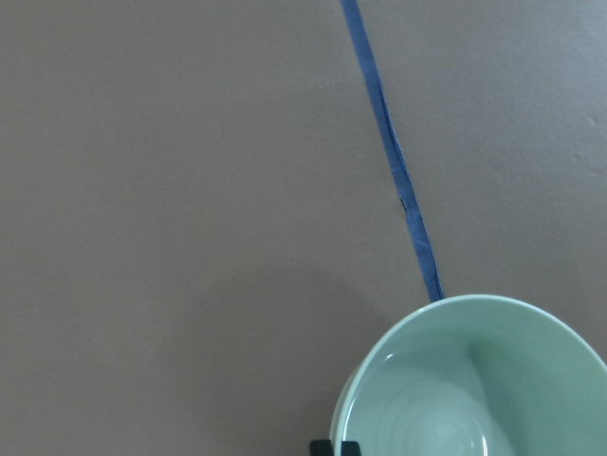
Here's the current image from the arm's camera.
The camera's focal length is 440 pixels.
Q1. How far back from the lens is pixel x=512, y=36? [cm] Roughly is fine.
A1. 28 centimeters

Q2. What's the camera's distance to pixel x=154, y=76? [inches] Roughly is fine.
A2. 9 inches

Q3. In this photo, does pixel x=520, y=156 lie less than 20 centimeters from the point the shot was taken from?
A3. no

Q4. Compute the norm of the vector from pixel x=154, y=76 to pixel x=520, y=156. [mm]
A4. 218 millimeters

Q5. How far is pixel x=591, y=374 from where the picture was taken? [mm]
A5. 186 millimeters

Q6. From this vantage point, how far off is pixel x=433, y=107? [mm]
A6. 263 millimeters

